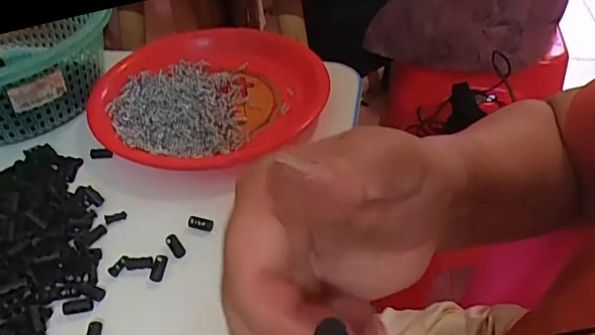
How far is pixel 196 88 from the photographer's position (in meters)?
0.519

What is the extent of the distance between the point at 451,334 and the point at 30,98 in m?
0.433

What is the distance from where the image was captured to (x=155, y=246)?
0.381m

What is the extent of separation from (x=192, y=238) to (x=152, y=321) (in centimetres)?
7.2

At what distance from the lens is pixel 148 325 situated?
1.092 feet

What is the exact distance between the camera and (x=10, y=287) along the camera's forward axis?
34.4 cm

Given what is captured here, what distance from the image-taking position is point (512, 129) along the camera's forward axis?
0.319 metres

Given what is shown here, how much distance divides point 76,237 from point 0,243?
0.170ft

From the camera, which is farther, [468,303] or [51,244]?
[468,303]

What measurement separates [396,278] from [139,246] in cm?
24.3

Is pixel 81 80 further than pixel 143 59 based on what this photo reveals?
No

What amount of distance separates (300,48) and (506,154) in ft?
1.052

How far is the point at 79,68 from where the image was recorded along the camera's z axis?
1.589 ft

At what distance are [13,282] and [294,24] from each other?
477mm

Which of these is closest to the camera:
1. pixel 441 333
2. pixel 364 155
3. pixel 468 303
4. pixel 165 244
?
pixel 364 155

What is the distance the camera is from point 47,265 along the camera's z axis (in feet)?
1.188

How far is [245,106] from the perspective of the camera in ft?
1.661

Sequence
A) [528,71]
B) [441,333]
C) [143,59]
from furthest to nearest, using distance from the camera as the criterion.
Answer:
[528,71] > [143,59] > [441,333]

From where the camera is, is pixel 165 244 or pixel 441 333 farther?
pixel 441 333

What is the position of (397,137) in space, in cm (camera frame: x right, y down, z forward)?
(3.1, -0.9, 15.5)

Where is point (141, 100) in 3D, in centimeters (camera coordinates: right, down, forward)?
(-15.7, -6.7, 50.9)

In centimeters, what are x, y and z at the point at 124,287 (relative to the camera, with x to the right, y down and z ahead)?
(-12.2, 8.5, 35.6)

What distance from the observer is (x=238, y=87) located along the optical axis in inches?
21.02
